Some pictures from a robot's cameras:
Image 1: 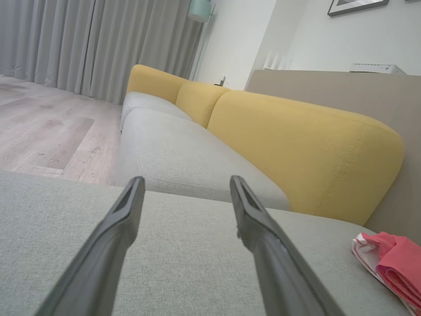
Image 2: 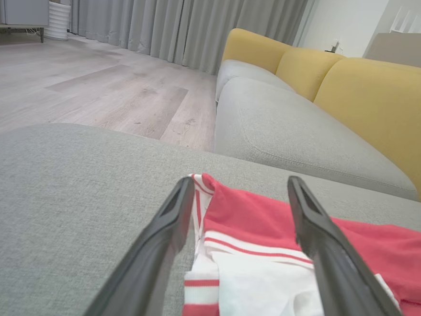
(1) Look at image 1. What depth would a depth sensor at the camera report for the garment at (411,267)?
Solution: Around 0.336 m.
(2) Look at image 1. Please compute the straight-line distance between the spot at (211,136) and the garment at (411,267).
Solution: They're about 1.014 m apart.
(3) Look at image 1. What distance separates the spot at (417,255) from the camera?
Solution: It's about 0.368 m away.
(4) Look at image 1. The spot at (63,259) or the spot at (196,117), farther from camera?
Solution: The spot at (196,117) is further away.
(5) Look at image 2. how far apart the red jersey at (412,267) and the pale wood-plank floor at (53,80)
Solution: Somewhere around 1.908 m.
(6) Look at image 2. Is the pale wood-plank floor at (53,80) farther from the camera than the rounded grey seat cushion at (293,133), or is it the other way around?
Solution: The pale wood-plank floor is the farther one.
